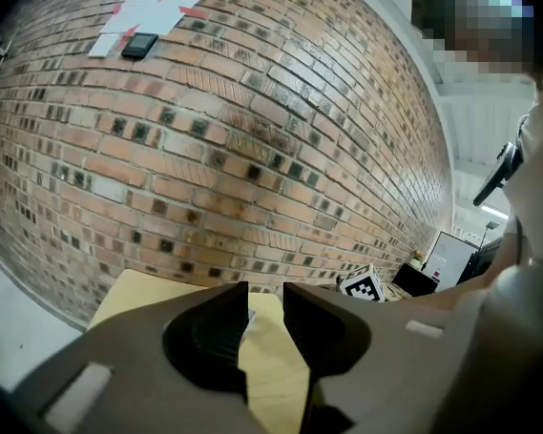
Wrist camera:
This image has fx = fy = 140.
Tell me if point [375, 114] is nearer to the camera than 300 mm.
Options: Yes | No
No
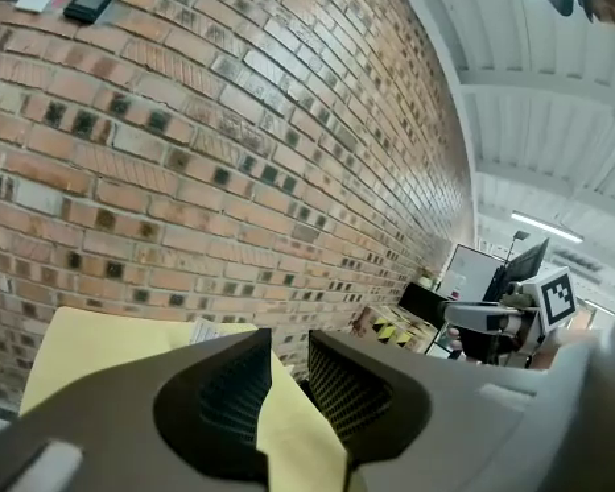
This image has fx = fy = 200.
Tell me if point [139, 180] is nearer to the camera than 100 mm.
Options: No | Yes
No
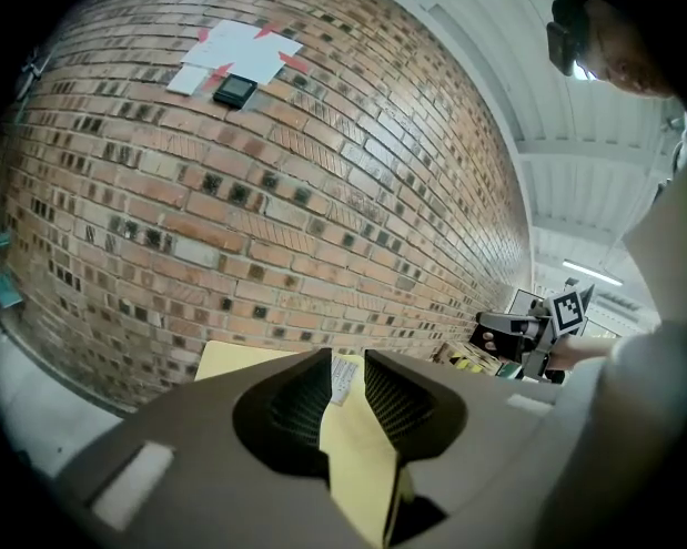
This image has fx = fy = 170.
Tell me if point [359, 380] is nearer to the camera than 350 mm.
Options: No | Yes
No
